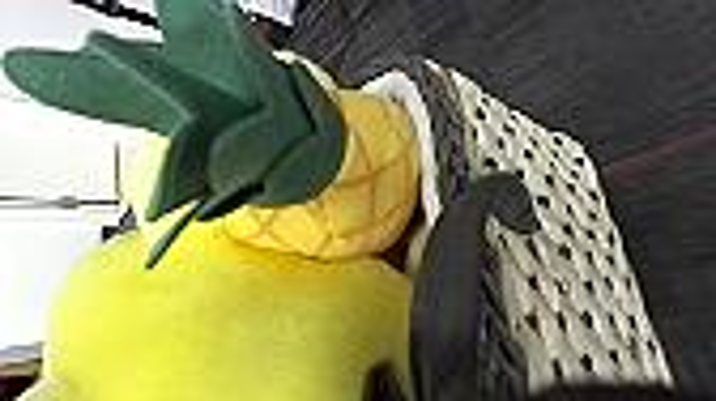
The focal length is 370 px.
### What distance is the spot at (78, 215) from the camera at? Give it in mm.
2813 millimeters.

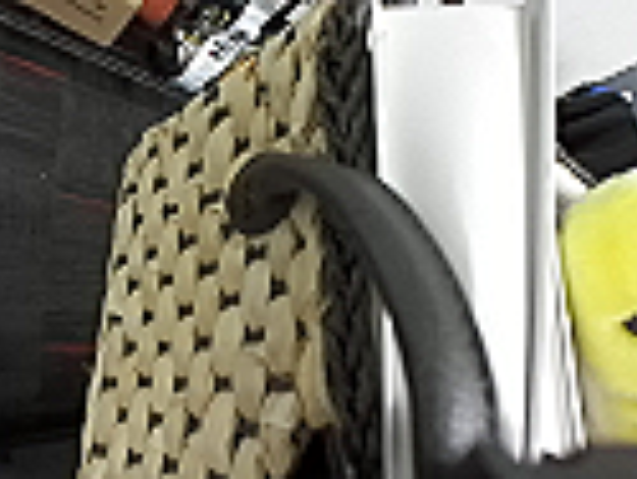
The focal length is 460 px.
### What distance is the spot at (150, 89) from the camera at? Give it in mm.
1207 millimeters.

